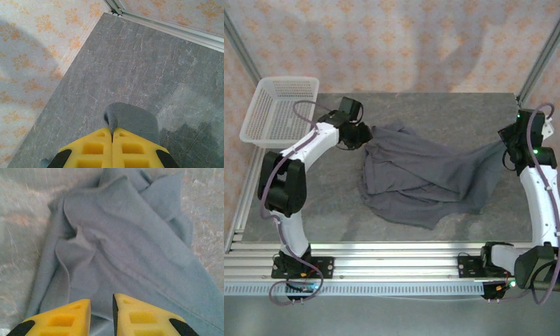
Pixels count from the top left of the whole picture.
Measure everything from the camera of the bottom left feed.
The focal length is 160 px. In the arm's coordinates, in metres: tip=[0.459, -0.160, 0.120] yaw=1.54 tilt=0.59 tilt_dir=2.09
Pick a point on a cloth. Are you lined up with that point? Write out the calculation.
Cloth: at (125, 251)
Where the gripper would land: (60, 264)
Gap right in the image ~ 0.089 m
Gap up in the image ~ 0.005 m
Image right, in the arm's axes = (cos(yaw), sin(yaw)) = (cos(1.54), sin(1.54)) = (0.031, 1.000)
Image up, in the arm's axes = (-sin(yaw), cos(yaw)) = (-1.000, 0.031)
Move = gap right * image right + gap up * image up = 0.089 * (0.031, 1.000) + 0.005 * (-1.000, 0.031) = (-0.002, 0.089) m
Target = tip + move = (0.459, -0.160) + (-0.002, 0.089) = (0.457, -0.071) m
Distance to move = sqrt((-0.002)**2 + 0.089**2) = 0.089 m
Lined up (within 0.02 m)? 0.089 >= 0.02, so no
